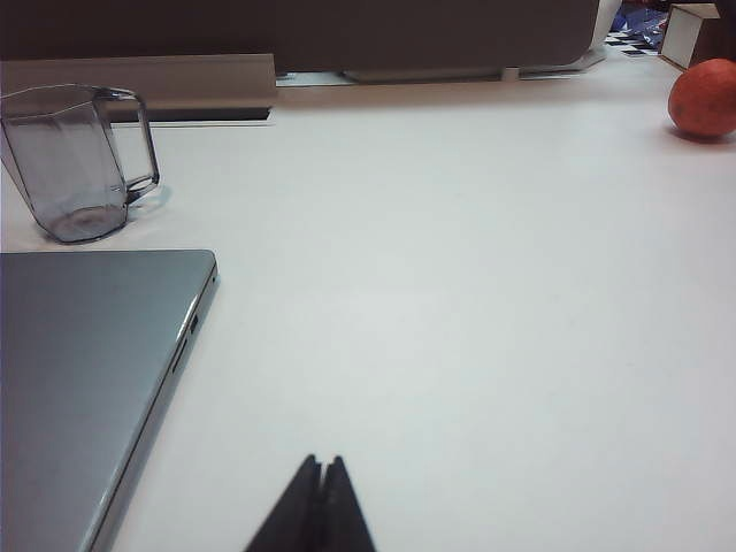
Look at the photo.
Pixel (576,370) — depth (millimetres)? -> 286 millimetres
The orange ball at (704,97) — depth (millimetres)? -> 517 millimetres
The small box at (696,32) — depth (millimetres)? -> 730 millimetres
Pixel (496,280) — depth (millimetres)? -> 356 millimetres
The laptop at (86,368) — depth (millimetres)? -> 269 millimetres
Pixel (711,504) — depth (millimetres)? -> 223 millimetres
